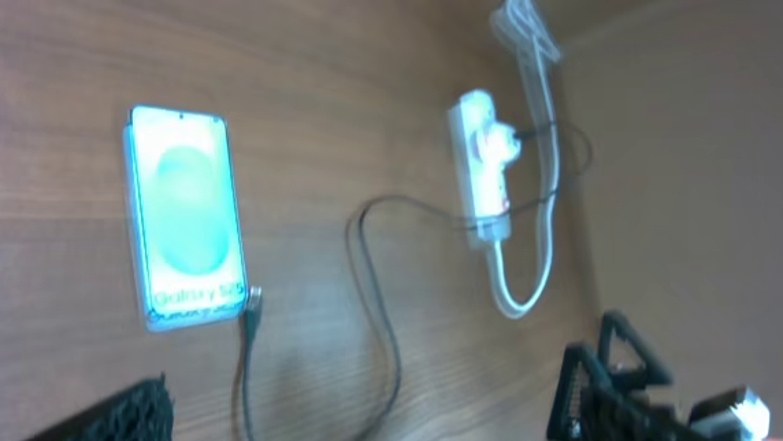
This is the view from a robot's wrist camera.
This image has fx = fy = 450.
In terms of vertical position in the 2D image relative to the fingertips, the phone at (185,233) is further up.
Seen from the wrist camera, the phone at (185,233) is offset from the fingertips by 0.141 m left.
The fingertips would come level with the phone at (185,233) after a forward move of 0.214 m.
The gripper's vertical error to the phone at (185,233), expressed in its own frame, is 0.056 m down.
